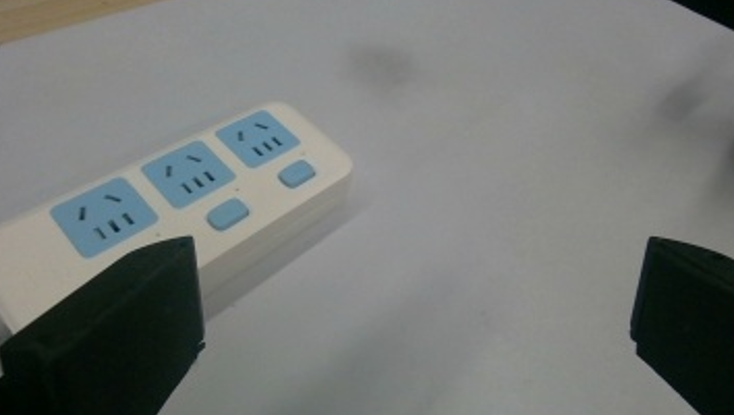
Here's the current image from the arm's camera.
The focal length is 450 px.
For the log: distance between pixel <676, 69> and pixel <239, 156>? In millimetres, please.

428 mm.

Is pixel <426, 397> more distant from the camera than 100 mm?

Yes.

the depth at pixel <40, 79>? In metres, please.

0.288 m.

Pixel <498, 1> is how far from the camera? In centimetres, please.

45.3 cm.

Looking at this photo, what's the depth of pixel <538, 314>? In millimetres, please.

239 mm.

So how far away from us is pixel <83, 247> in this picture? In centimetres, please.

19.0 cm.

